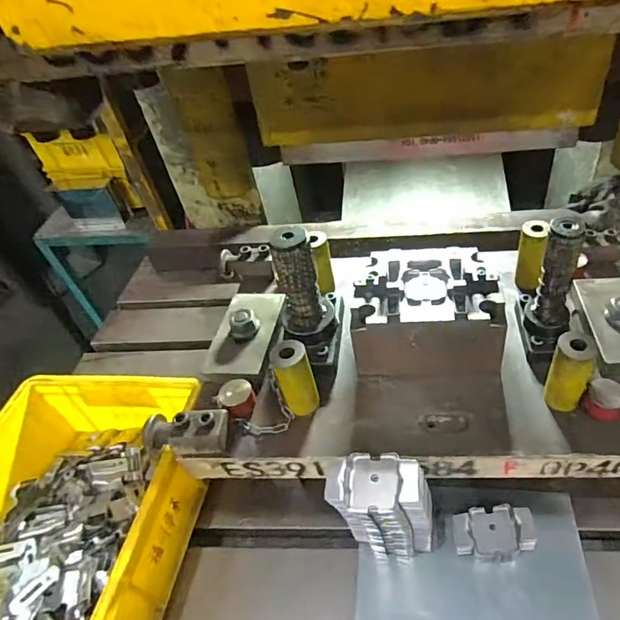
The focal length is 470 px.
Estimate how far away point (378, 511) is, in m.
0.472
